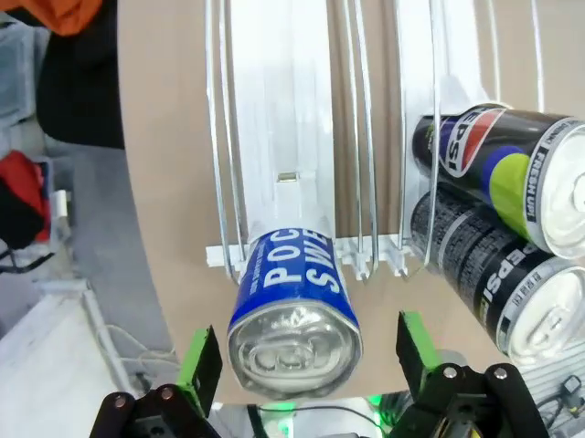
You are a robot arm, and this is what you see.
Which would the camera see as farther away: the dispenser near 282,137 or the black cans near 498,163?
The dispenser, it's more distant.
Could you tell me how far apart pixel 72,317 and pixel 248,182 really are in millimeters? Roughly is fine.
That's roughly 1436mm.
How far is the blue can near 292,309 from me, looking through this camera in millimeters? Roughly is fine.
109mm or so.
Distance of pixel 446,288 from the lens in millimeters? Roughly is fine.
275mm from the camera.
